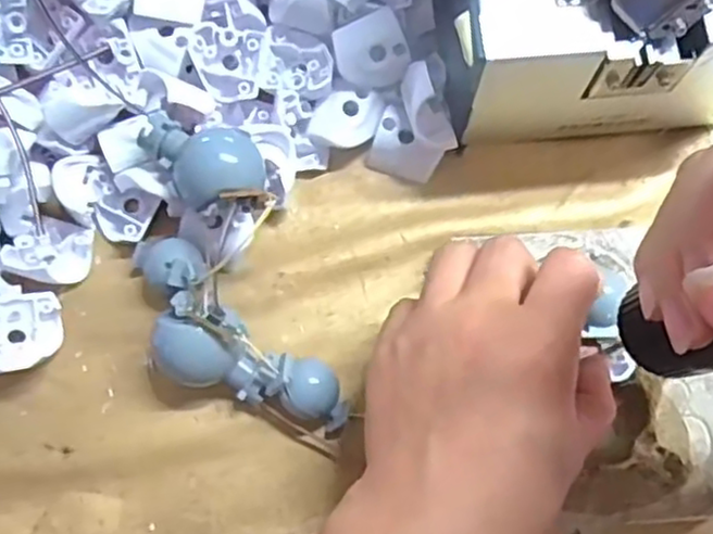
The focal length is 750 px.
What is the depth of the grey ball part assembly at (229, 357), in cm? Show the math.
Endpoints: (136, 247), (339, 428)
Real size ≈ 11.1 cm
Apparent size = √((339 − 136)² + (428 − 247)²) = 272 px
Distance from the camera = focal length × real size / apparent size = 750 × 11.1 / 272 = 30.6 cm
